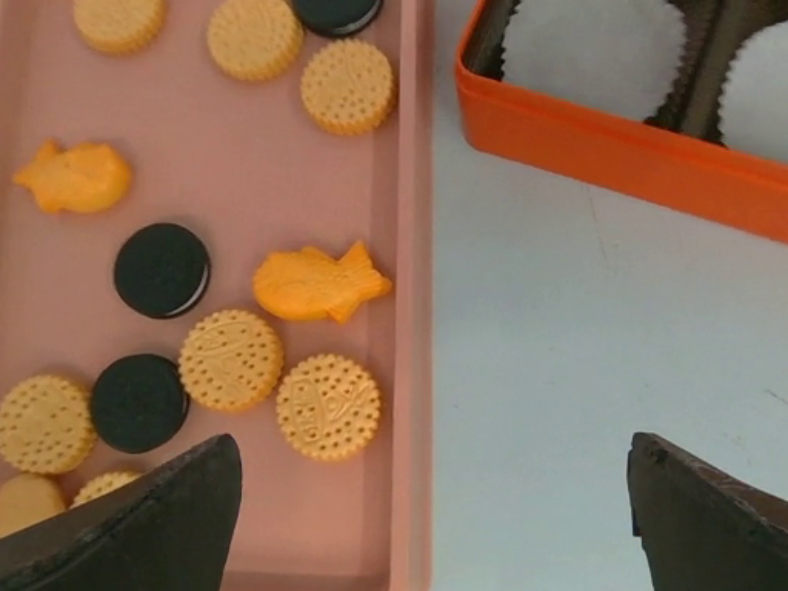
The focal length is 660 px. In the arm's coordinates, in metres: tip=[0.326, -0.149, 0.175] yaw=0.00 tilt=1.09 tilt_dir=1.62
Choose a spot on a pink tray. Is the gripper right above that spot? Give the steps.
Pink tray: at (408, 231)
Where the gripper would land: (473, 480)
Error right in the image ≈ -0.025 m
Error up in the image ≈ 0.108 m
Image right, in the arm's axes = (cos(yaw), sin(yaw)) = (cos(0.00), sin(0.00)) = (1.000, 0.000)
Image up, in the arm's axes = (-sin(yaw), cos(yaw)) = (0.000, 1.000)
Move = error right × image right + error up × image up = -0.025 × (1.000, 0.000) + 0.108 × (0.000, 1.000) = (-0.025, 0.108) m
Target = tip + move = (0.326, -0.149) + (-0.025, 0.108) = (0.301, -0.041) m
Length of the move = √((-0.025)² + 0.108²) = 0.111 m
Lined up (within 0.02 m)? 0.111 ≥ 0.02, so no
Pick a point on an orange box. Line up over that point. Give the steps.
Orange box: at (770, 193)
Where the gripper would land: (473, 480)
Error right in the image ≈ 0.131 m
Error up in the image ≈ 0.117 m
Image right, in the arm's axes = (cos(yaw), sin(yaw)) = (cos(0.00), sin(0.00)) = (1.000, 0.000)
Image up, in the arm's axes = (-sin(yaw), cos(yaw)) = (0.000, 1.000)
Move = error right × image right + error up × image up = 0.131 × (1.000, 0.000) + 0.117 × (0.000, 1.000) = (0.131, 0.117) m
Target = tip + move = (0.326, -0.149) + (0.131, 0.117) = (0.457, -0.032) m
Length of the move = √(0.131² + 0.117²) = 0.176 m
Lined up before the move (within 0.02 m)? 0.176 ≥ 0.02, so no
